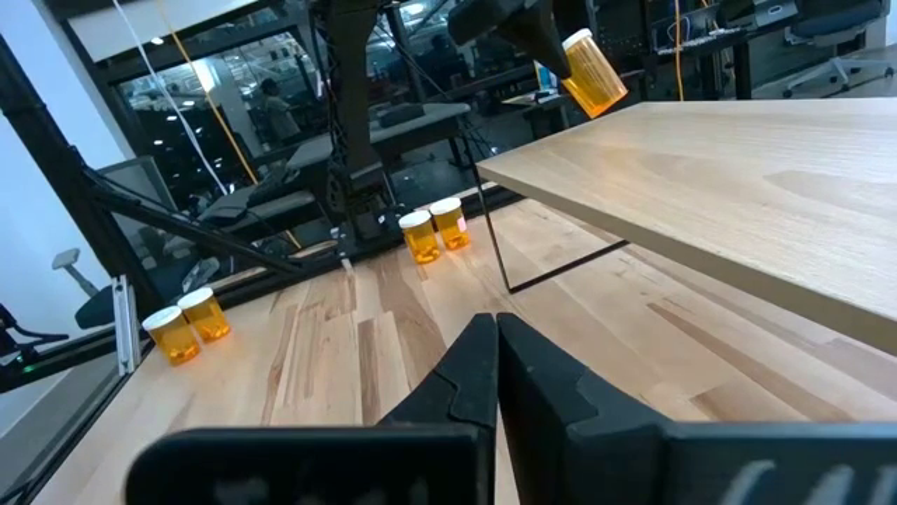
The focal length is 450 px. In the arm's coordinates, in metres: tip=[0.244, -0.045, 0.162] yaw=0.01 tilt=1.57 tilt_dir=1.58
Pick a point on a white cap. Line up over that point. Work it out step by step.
White cap: pixel (583, 34)
Spot straight below the gripper: below the image
Error right in the image: about 0.121 m
Error up in the image: about 0.342 m
Image right, in the arm's axes = (cos(yaw), sin(yaw)) = (cos(0.01), sin(0.01)) = (1.000, 0.010)
Image up, in the arm's axes = (-sin(yaw), cos(yaw)) = (-0.010, 1.000)
Move = error right * image right + error up * image up = 0.121 * (1.000, 0.010) + 0.342 * (-0.010, 1.000) = (0.118, 0.343) m
New position = tip + move = (0.244, -0.045) + (0.118, 0.343) = (0.362, 0.298) m
Distance to move = sqrt(0.118^2 + 0.343^2) = 0.363 m
Lined up already (within 0.02 m)? 0.363 >= 0.02, so no
